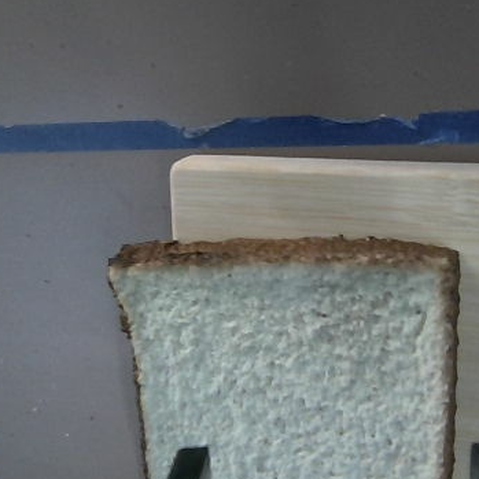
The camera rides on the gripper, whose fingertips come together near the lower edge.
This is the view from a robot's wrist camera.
lateral/vertical alignment correction for the bread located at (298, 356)
Report lengths in cm.
Slide 1.0 centimeters left and 2.1 centimeters up.
How far forward, along the gripper's axis, is the bread from the tips of the jaws in cm?
Something like 3.2 centimeters.
